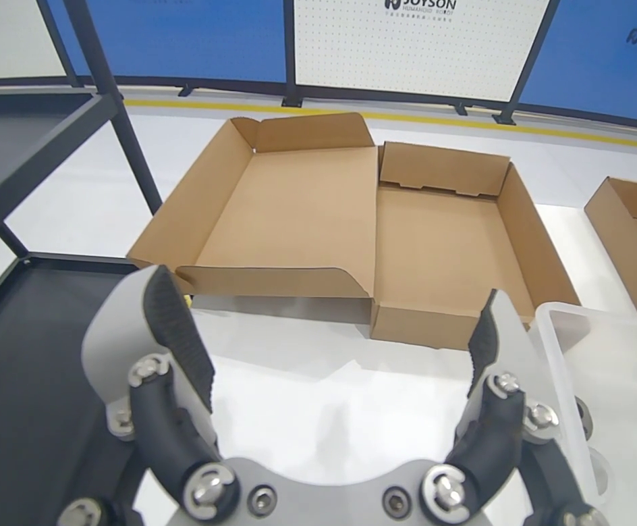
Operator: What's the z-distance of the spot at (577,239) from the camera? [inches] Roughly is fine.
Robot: 19 inches
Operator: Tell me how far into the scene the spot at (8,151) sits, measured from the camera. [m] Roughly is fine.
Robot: 0.33 meters
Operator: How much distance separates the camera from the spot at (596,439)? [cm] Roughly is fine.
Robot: 29 centimeters
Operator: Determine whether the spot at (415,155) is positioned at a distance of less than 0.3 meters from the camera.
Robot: No
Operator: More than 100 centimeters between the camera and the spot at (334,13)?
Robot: Yes
